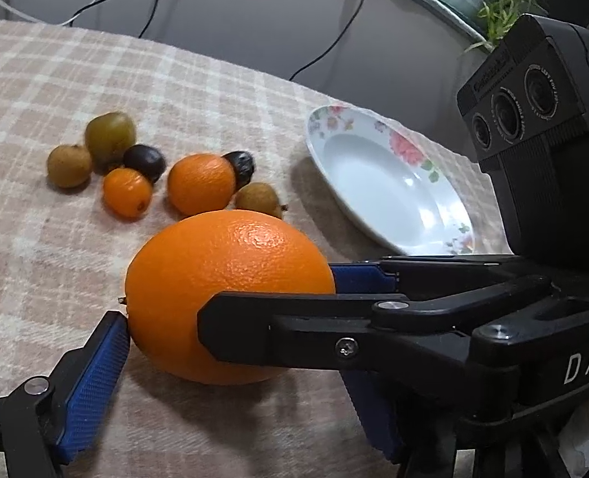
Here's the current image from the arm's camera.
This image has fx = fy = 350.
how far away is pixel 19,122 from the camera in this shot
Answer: That's 162 mm.
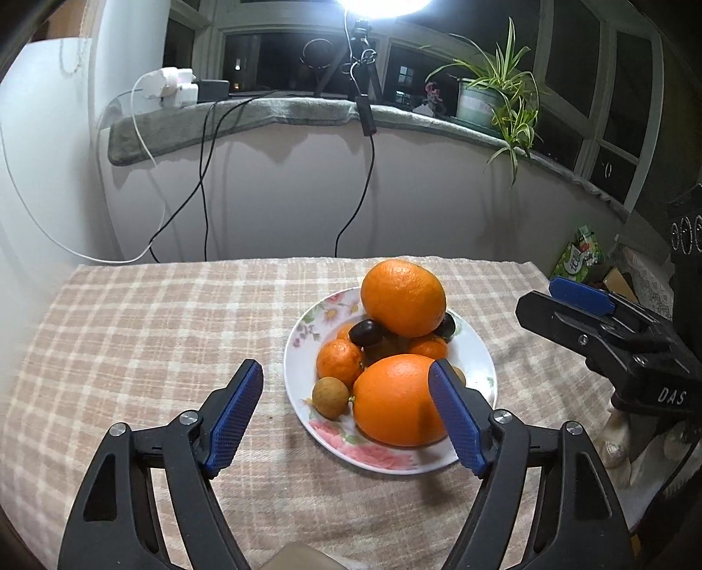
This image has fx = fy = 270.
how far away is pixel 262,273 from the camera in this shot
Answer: That's 313 mm.
